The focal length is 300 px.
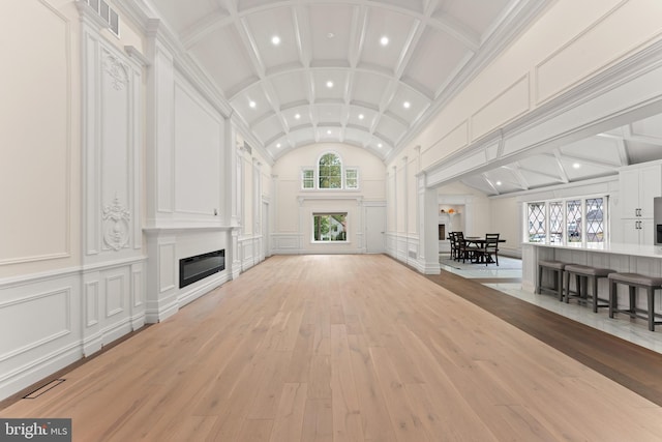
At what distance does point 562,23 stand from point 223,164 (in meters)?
6.11

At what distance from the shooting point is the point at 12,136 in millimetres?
2258

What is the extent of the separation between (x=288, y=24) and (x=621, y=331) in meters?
6.67

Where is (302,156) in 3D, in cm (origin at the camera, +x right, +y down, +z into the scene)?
(-124, -280, 1332)

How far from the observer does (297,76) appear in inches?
295

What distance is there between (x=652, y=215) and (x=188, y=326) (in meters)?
9.48

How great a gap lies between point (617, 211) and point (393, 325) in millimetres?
8078

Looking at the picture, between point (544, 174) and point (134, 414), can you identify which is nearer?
point (134, 414)

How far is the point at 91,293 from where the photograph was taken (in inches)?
117

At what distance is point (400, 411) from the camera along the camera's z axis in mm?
2029

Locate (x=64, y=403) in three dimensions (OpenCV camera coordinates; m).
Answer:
(-1.88, 1.28, 2.15)

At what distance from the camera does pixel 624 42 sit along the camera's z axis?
2623mm

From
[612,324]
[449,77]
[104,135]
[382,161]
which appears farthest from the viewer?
[382,161]

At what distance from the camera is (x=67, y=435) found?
71.9 inches

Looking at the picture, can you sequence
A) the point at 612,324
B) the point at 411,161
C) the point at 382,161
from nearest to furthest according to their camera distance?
1. the point at 612,324
2. the point at 411,161
3. the point at 382,161

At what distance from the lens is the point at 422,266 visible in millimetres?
7938

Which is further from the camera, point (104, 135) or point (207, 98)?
point (207, 98)

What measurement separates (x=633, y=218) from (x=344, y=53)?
7.69 meters

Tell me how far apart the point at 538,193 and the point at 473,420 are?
11.5 m

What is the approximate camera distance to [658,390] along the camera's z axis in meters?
2.27

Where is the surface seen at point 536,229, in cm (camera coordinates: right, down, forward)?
(789, 32, 1171)

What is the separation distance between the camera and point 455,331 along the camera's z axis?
11.6 feet
